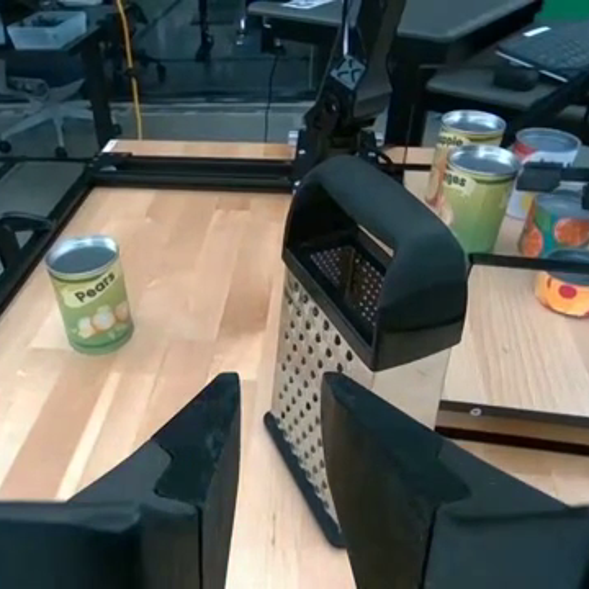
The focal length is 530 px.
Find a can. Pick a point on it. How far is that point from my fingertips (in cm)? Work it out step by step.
Where the fingertips would meet: pixel (278, 392), depth ≈ 11.0 cm
Can: pixel (84, 264), depth ≈ 48.0 cm
Forward = object depth − fingertip depth = 48.0 − 11.0 = 37.0 cm
Right of the fingertips ≈ -14.1 cm
Down from the fingertips ≈ -5.1 cm
Distance = √(forward² + right² + down²) = √(37.0² + (-14.1)² + (-5.1)²) = 39.9 cm
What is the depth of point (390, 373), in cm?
26.8
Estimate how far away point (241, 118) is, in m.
3.210
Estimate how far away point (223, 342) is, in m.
0.527
